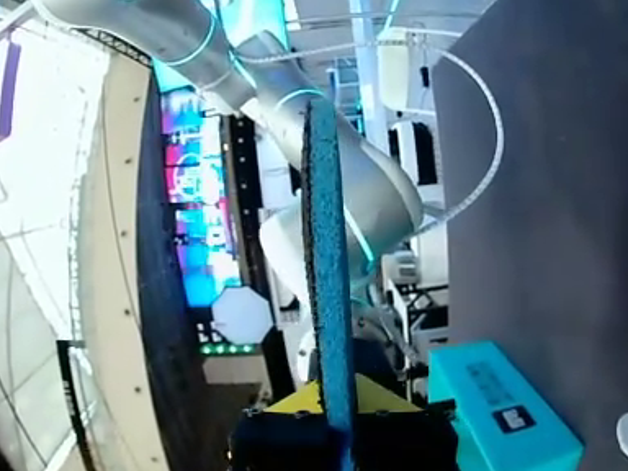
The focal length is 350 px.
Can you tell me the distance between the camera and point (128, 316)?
4533 mm

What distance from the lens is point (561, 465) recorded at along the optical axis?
28.9 centimetres

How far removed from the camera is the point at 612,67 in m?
0.221

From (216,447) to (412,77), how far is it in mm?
6998

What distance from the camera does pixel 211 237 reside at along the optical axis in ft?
19.797

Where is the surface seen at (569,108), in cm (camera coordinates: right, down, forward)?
(30.6, -15.9, 31.5)

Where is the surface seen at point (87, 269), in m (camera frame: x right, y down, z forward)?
(-3.536, 0.489, 4.528)

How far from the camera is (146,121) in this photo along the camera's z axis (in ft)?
17.772

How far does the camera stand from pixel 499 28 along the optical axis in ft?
1.417

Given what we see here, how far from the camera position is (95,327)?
4.373 metres

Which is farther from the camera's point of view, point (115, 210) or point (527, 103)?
point (115, 210)

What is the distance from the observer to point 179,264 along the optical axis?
6.019 metres

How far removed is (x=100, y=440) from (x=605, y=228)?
6.065 metres

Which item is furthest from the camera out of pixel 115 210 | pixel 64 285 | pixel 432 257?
pixel 115 210

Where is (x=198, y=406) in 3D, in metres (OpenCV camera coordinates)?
(-2.222, 3.153, 5.665)

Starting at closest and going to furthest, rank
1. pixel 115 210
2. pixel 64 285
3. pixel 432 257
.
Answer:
pixel 432 257 → pixel 64 285 → pixel 115 210

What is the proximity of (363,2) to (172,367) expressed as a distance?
568.9cm

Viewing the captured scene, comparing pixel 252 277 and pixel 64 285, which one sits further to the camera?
pixel 252 277

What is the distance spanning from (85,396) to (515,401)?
5671 mm

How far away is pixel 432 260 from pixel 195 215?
470.5 cm

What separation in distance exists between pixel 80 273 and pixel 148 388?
199.1 cm

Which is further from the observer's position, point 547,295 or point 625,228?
point 547,295

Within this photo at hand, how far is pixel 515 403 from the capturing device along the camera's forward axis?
42.4 cm
